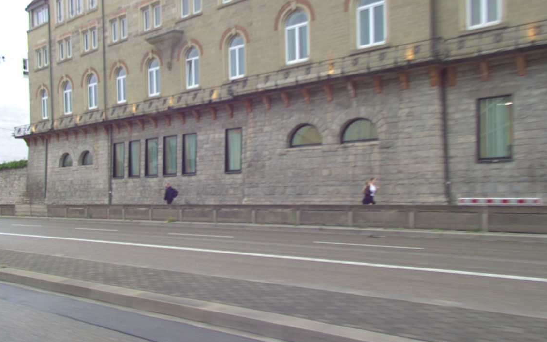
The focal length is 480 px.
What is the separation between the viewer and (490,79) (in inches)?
743

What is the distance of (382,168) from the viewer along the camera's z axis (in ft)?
66.5

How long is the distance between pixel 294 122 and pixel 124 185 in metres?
13.5

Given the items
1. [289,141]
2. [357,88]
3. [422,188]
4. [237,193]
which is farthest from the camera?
[237,193]

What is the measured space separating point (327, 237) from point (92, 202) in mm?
21222

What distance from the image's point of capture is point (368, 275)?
846 cm

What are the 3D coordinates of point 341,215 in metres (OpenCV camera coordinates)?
(2.38, 1.56, 17.70)

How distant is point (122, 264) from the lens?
9.87 m

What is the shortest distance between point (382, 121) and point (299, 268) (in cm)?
1242

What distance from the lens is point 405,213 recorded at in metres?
19.6

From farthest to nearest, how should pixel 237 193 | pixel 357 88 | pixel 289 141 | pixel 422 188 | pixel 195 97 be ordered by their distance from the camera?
pixel 195 97 → pixel 237 193 → pixel 289 141 → pixel 357 88 → pixel 422 188

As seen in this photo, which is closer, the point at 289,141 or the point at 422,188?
the point at 422,188

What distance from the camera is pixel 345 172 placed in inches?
831

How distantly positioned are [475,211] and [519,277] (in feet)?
24.5

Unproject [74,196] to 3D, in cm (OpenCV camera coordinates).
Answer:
(-1428, 177, 3308)

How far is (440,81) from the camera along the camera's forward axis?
19.6 metres

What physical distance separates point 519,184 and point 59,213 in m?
23.7

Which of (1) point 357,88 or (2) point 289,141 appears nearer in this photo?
(1) point 357,88

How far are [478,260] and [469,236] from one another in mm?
4870

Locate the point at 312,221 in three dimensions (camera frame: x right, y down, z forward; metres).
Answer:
(1.40, 1.84, 18.35)

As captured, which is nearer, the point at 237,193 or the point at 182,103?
the point at 237,193

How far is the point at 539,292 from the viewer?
7091mm

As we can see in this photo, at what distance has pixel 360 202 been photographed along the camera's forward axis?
19.0 metres
